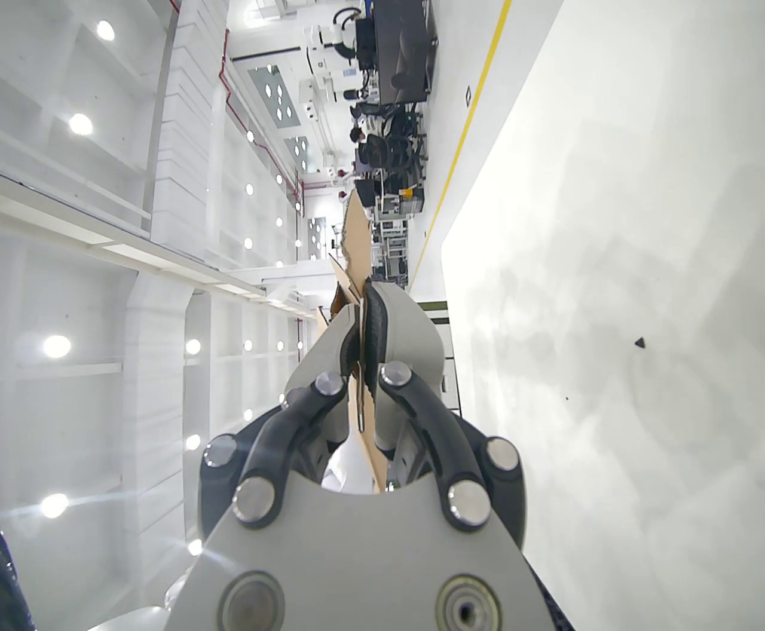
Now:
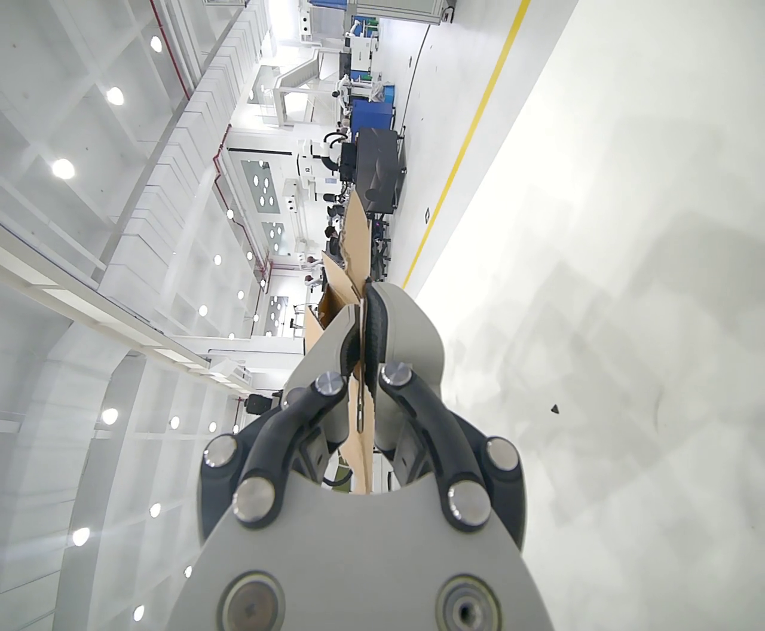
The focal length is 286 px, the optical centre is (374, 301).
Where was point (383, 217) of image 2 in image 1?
[416, 107]
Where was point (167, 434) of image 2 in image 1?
[244, 355]
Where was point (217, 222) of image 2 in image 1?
[239, 148]
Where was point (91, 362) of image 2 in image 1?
[165, 304]
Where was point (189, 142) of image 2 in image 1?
[190, 63]
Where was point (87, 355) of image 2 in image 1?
[160, 298]
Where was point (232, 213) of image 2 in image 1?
[252, 135]
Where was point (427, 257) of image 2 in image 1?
[467, 153]
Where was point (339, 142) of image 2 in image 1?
[352, 20]
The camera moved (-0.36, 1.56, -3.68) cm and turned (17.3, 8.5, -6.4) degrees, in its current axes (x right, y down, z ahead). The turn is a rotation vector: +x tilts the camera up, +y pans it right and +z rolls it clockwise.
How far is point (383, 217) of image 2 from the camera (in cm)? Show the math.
Same point in image 1: (416, 107)
Lens distortion: small
Without the rotation = (416, 107) rotated by (-17.3, -8.5, 6.4) degrees = (384, 219)
Disparity in y = 219 - 217 = 2 px, too small to triangulate
Estimated depth ~ 396.9 cm
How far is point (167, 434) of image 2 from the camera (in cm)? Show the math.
Same point in image 1: (244, 355)
Lens distortion: too large to triangulate
Estimated depth ~ 499.1 cm
